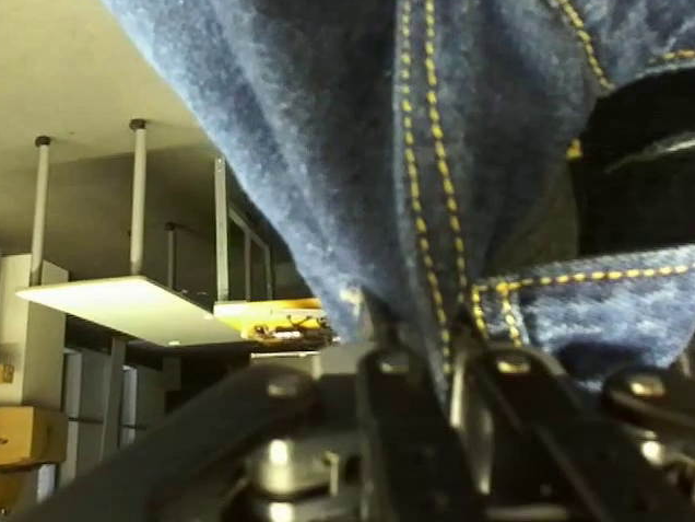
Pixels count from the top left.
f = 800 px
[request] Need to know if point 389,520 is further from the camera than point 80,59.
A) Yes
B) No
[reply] B) No
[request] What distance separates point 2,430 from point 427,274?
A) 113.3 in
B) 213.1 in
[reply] B) 213.1 in
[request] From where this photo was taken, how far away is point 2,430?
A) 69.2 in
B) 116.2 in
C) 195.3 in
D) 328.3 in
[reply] C) 195.3 in
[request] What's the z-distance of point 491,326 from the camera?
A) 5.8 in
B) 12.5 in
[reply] A) 5.8 in
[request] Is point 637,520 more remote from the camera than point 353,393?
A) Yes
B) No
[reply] B) No
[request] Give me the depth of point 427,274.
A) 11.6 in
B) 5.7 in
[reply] B) 5.7 in
